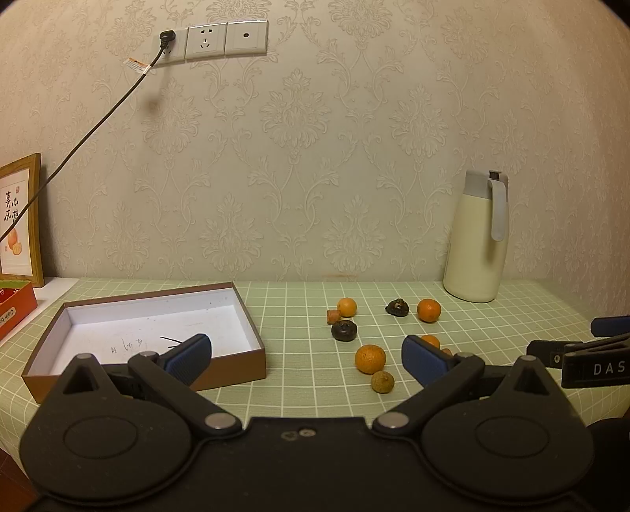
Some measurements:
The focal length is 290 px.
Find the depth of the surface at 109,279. Approximately 580 millimetres
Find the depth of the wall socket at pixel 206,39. Approximately 450 millimetres
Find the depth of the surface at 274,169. Approximately 570 millimetres
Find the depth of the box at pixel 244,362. Approximately 323 millimetres
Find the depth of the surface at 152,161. Approximately 540 millimetres
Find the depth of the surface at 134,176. Approximately 545 millimetres
